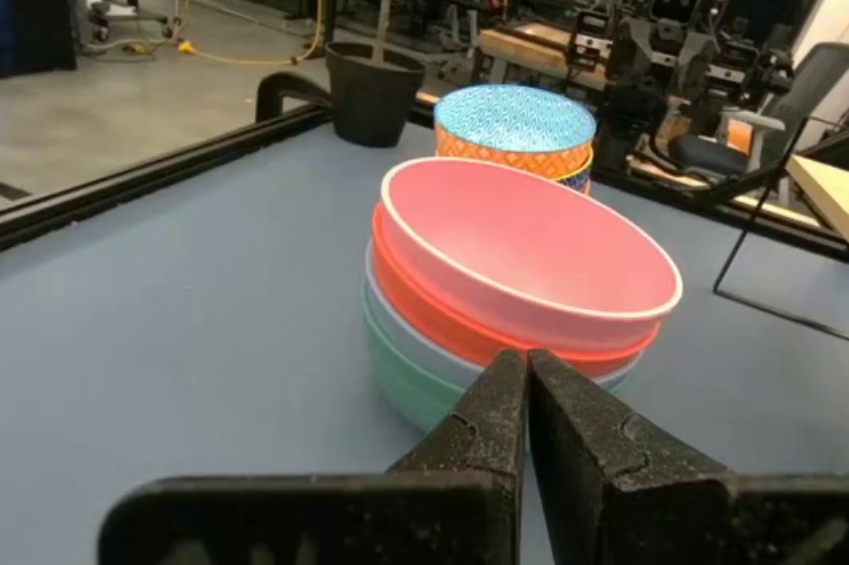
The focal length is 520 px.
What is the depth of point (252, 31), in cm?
390.4
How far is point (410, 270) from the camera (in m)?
0.207
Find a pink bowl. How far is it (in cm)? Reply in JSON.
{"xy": [513, 248], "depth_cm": 32.3}
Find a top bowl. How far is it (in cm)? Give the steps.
Pixel: (506, 117)
Edges: (434, 111), (596, 126)
Size in the image = sqrt((596 - 434)**2 + (126 - 111)**2) = 163 px
Physical size ~ 12.6 cm
Depth = focal length * physical size / size in the image = 520 * 12.6 / 163 = 40.2 cm
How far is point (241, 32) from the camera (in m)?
3.790
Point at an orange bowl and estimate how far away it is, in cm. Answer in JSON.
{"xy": [466, 339], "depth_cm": 20.3}
